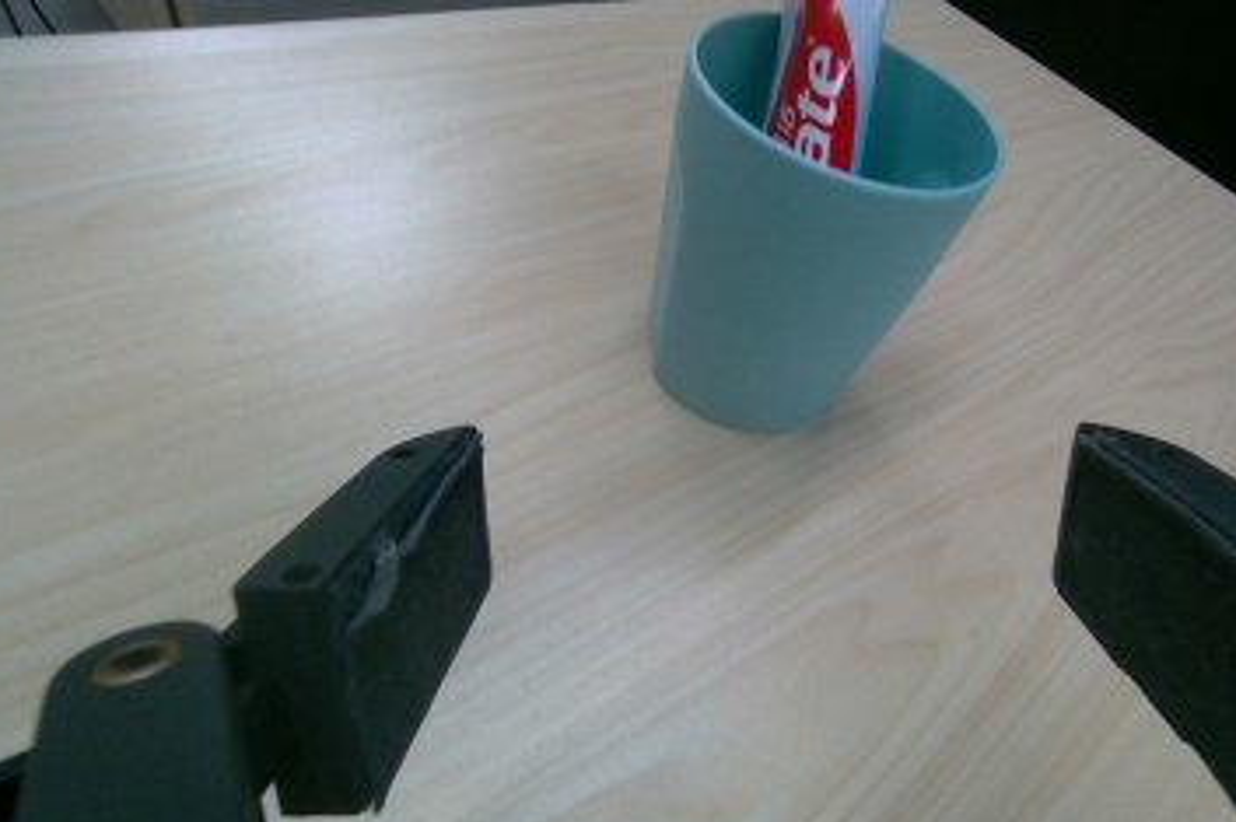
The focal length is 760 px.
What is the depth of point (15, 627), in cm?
16.3
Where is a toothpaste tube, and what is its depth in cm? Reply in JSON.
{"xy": [838, 96], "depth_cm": 19.1}
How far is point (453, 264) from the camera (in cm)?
26.6
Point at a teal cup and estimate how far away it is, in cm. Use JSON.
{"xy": [800, 243], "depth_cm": 18.5}
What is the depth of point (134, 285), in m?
0.23
